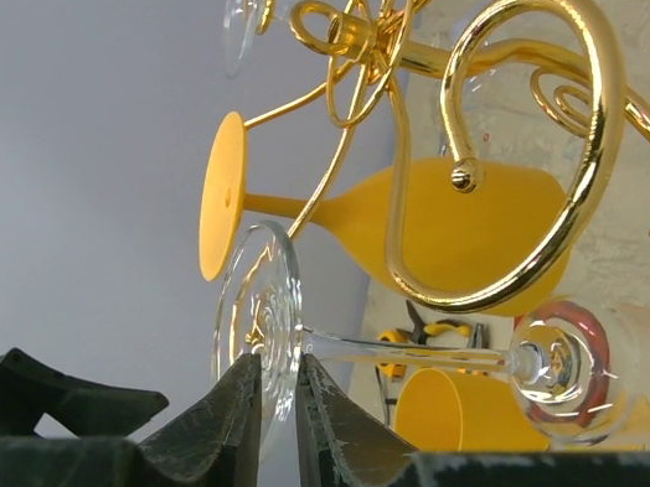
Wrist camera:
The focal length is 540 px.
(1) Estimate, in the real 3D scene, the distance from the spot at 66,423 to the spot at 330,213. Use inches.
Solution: The distance is about 10.2 in.
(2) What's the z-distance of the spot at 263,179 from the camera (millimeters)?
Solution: The spot at 263,179 sits about 783 mm away.
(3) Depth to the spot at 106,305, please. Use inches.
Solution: It's 28.5 in away.
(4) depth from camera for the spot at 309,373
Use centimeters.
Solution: About 12.0 cm.
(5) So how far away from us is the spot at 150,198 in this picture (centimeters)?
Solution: The spot at 150,198 sits about 73.0 cm away.
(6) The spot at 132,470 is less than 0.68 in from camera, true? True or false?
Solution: False
